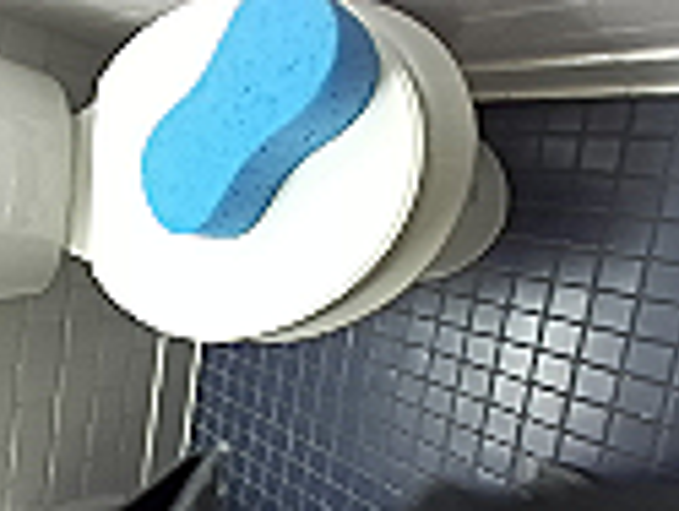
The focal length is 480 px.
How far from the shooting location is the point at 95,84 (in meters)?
0.841

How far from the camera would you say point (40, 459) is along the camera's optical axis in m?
0.878

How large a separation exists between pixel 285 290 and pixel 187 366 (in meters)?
0.843

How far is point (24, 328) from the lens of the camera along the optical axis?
0.807 m

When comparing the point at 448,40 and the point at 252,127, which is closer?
the point at 252,127

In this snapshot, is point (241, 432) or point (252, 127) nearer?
point (252, 127)

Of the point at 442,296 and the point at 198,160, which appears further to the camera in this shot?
the point at 442,296

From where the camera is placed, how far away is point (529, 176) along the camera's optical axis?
739 millimetres

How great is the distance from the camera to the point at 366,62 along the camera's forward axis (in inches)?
13.81

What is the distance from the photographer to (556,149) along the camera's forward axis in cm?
72.1

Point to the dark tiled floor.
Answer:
(556, 301)

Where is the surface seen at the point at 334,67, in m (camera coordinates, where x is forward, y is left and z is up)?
(0.322, 0.004, 0.126)

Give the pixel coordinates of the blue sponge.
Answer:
(258,116)

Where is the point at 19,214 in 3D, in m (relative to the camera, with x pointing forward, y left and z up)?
(0.603, 0.435, 0.056)

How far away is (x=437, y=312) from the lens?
813 millimetres

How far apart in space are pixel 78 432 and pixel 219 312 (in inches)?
28.28

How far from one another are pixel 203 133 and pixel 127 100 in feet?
0.811

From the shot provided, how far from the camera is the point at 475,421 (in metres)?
0.773

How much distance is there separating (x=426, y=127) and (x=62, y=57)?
29.05 inches
